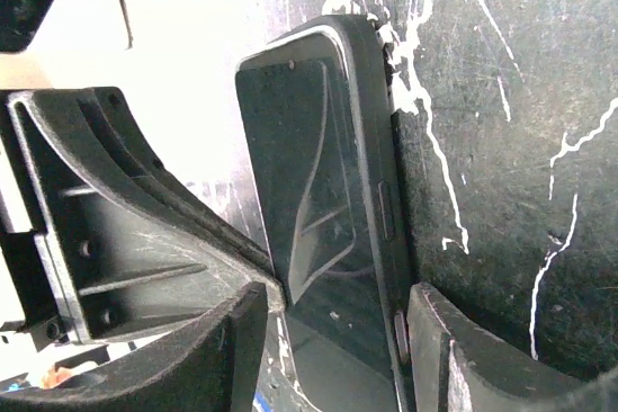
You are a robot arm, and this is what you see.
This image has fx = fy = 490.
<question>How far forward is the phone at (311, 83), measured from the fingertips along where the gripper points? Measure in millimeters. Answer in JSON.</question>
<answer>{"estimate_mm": 47}</answer>
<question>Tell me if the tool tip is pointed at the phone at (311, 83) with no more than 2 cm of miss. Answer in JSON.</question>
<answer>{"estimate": false}</answer>
